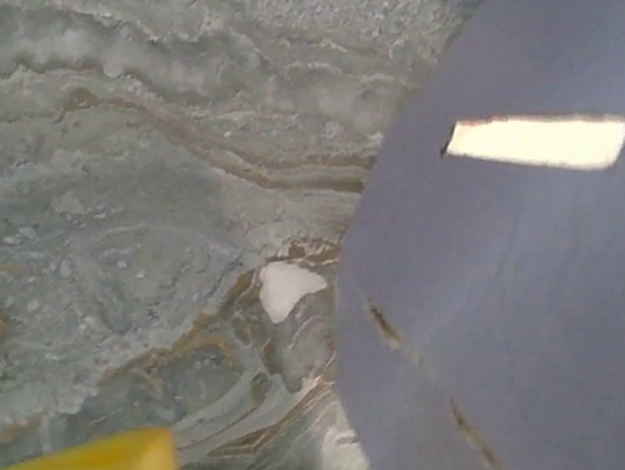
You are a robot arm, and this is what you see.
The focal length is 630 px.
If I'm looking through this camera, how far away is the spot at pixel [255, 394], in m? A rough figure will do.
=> The depth of the spot at pixel [255, 394] is 0.21 meters.
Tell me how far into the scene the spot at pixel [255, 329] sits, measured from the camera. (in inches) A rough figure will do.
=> The spot at pixel [255, 329] sits 8 inches from the camera.
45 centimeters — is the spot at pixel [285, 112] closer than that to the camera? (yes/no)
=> yes
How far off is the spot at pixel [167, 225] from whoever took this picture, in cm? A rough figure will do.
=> Measured from the camera, the spot at pixel [167, 225] is 20 centimeters away.
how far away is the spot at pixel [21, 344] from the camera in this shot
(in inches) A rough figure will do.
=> The camera is separated from the spot at pixel [21, 344] by 8 inches.
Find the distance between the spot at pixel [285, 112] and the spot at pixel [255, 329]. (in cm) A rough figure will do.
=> As the crow flies, the spot at pixel [285, 112] to the spot at pixel [255, 329] is 7 centimeters.
